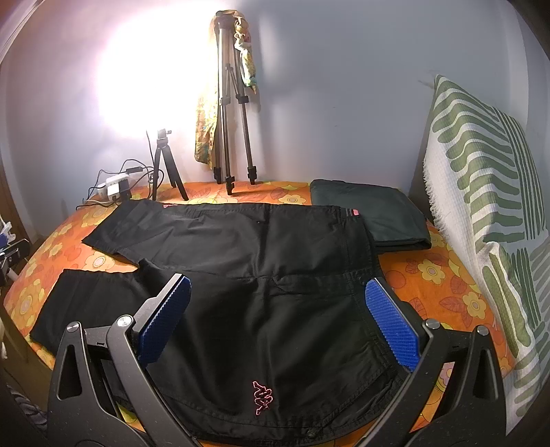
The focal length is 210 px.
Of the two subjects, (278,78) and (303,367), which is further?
(278,78)

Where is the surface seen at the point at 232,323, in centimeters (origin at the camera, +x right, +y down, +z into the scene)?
(-5.6, 13.8, 24.6)

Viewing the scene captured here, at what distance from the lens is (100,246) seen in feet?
1.22

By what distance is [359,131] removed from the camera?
556 mm

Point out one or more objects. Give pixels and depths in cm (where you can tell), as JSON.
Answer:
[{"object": "pink outlined logo", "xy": [263, 401]}, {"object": "dark folded garment", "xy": [371, 213], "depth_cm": 43.5}, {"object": "taller tripod", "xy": [225, 123], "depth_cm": 48.5}]

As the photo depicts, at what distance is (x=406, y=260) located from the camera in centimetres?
35.7

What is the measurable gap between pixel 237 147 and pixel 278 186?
17.2cm

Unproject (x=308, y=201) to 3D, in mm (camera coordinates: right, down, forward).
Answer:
(84, -41, 547)

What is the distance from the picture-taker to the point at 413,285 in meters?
0.30

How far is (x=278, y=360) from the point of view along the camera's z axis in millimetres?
207

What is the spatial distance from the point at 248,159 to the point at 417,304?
544 millimetres

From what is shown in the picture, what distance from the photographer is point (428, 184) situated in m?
0.49

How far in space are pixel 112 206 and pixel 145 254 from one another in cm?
35.6

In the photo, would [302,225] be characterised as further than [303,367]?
Yes

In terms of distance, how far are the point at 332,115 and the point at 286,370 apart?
1.945 ft

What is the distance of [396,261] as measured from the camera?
35.6 cm

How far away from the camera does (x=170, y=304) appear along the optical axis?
0.08 metres

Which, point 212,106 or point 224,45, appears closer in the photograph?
point 224,45
